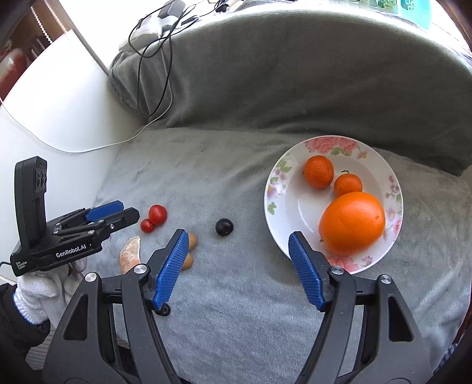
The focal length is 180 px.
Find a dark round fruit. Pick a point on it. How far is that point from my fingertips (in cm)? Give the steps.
Where the fingertips would meet: at (238, 236), depth ≈ 12.9 cm
Dark round fruit: at (223, 227), depth ≈ 22.6 cm
Forward = object depth - fingertip depth = 22.6 - 12.9 = 9.7 cm
Right of the fingertips ≈ -1.8 cm
Down from the fingertips ≈ 1.5 cm
Straight-line distance = sqrt(forward^2 + right^2 + down^2) = sqrt(9.7^2 + (-1.8)^2 + 1.5^2) = 10.0 cm
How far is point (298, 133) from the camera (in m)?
0.289
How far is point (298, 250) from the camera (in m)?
0.092
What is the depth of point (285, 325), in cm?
15.6
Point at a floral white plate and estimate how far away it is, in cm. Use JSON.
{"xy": [294, 206], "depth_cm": 21.7}
